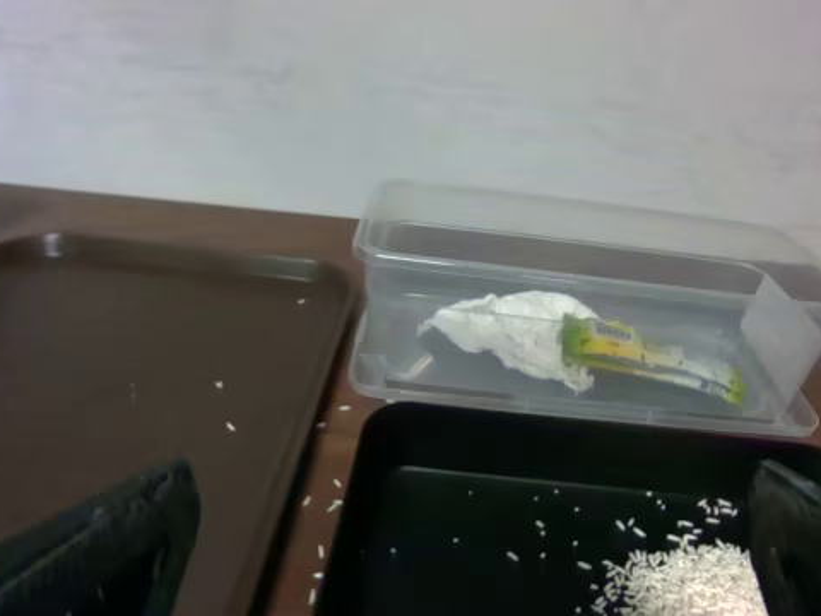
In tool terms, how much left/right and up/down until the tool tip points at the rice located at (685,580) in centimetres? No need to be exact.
You'd go 11 cm to the right and 16 cm down.

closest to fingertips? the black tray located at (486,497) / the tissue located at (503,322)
Nearer: the black tray

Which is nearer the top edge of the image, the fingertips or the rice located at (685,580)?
The fingertips are nearer the top of the image than the rice located at (685,580).

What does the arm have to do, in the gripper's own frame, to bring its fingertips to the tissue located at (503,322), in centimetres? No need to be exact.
Using the gripper's own axes, the move from the fingertips to the tissue located at (503,322) is 3 cm to the right, 10 cm down and 28 cm forward.

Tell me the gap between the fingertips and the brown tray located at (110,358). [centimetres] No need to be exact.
I estimate 35 cm.

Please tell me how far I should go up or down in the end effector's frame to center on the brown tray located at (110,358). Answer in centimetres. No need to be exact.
The up/down offset of the brown tray located at (110,358) from the tool axis, in the tool frame, is 11 cm down.

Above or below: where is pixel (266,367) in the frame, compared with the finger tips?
In the frame, pixel (266,367) is above the finger tips.

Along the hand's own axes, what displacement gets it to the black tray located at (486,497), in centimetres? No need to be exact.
In gripper coordinates, the offset from the fingertips to the black tray located at (486,497) is 1 cm to the right, 15 cm down and 16 cm forward.

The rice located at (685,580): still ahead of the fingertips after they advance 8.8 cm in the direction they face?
Yes.

